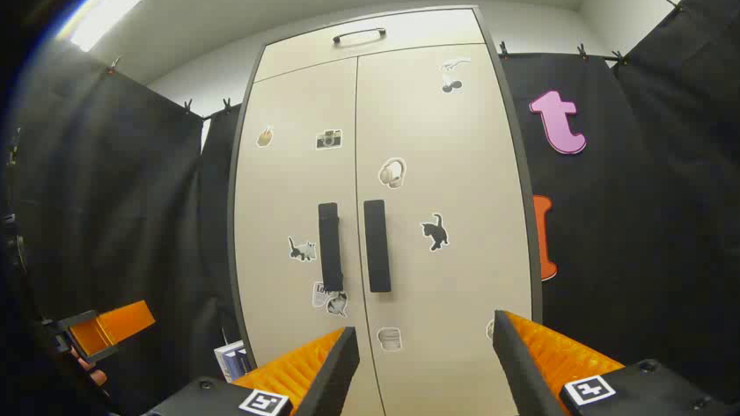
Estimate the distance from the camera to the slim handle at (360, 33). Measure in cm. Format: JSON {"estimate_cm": 51.7}
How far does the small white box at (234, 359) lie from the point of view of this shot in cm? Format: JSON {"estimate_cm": 54.3}
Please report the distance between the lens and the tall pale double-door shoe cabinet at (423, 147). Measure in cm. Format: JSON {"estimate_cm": 43.1}
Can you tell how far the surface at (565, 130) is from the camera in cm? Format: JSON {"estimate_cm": 73.8}
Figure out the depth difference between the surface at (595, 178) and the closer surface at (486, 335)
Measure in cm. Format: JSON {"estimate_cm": 31.7}
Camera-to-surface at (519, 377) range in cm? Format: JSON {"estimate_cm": 8.3}
